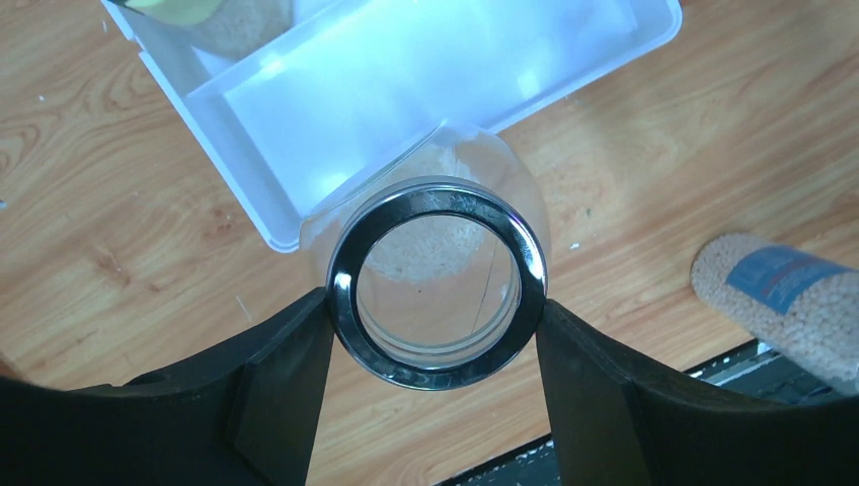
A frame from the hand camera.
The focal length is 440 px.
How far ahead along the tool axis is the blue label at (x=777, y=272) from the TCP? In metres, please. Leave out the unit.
0.070
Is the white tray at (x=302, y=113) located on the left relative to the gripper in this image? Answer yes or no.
Yes.
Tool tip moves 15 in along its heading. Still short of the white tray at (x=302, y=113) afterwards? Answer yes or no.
No.
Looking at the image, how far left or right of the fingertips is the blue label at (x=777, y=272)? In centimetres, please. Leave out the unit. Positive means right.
19.4
